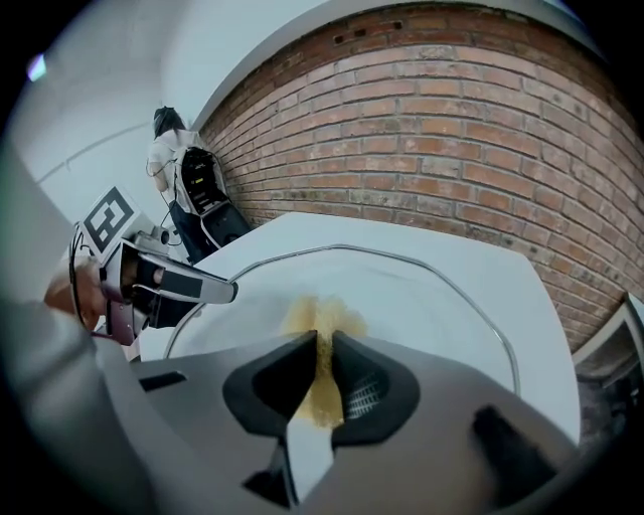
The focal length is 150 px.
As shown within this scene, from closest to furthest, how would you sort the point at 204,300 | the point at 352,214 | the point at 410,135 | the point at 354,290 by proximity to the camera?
the point at 204,300 < the point at 354,290 < the point at 410,135 < the point at 352,214

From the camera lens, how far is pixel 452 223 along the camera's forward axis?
40.1 cm

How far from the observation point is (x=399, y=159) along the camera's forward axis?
1.306 feet

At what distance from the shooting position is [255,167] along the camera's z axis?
0.796 meters

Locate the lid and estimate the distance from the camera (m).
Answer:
[432,293], 0.211 m

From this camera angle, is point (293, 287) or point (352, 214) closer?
point (293, 287)

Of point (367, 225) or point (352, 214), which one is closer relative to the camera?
point (367, 225)

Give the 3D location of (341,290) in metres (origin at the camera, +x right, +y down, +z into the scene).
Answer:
(0.031, 0.054, 0.246)

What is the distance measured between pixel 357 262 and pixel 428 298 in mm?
144

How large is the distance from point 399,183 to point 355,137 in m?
0.219

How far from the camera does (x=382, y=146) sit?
40.4 cm

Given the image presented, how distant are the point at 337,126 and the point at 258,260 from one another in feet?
1.728

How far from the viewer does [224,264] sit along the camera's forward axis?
0.352 m

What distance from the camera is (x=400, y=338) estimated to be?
0.167 metres

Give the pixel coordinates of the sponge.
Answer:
[320,320]

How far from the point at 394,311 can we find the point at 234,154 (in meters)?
1.244

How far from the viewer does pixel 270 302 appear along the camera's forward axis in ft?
0.792

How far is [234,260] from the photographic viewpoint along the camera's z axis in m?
0.362

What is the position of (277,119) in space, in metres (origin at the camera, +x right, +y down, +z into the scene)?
(-0.211, -0.641, 0.541)
